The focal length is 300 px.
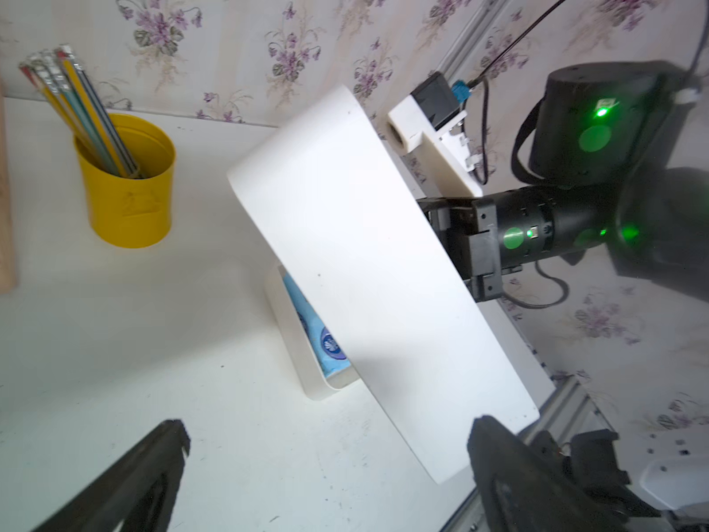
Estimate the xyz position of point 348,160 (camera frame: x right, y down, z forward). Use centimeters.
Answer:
(-0.3, -3.8, 11.3)

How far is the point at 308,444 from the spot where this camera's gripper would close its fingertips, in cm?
30.3

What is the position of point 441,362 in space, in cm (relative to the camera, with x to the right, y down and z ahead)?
(3.8, 4.0, 13.6)

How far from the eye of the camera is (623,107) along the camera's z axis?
188 millimetres

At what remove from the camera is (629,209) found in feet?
0.716

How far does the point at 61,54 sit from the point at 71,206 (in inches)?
7.13

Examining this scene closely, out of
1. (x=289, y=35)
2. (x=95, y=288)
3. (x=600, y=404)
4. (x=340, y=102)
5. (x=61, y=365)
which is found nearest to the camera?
(x=340, y=102)

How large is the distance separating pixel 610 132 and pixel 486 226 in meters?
0.089

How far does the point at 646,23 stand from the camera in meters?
0.570

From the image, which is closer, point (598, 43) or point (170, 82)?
point (170, 82)

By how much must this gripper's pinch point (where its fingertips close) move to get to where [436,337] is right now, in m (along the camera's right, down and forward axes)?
(0.043, -0.021, 0.038)

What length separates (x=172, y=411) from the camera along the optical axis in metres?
0.296

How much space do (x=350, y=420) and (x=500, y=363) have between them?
0.307m

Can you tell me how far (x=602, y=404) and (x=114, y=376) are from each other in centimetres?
91.3

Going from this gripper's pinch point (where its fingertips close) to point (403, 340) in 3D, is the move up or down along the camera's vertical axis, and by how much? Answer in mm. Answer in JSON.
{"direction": "up", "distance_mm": 19}

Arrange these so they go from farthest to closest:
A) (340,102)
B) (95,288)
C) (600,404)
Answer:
(600,404) > (95,288) > (340,102)

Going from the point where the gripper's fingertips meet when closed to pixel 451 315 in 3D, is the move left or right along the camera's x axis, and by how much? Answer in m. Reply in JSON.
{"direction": "right", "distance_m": 0.049}

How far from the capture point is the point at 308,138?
11.0cm

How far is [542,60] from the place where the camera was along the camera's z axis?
68.2 centimetres

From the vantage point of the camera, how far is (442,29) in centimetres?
71.5

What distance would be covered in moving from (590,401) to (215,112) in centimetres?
98.8

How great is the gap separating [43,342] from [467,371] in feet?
1.247

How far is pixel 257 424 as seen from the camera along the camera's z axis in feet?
1.099

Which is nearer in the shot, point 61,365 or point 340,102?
point 340,102

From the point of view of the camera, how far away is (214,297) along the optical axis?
0.381 meters

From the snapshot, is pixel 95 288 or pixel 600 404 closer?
pixel 95 288

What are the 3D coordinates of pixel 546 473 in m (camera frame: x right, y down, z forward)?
(0.043, 0.044, 0.072)
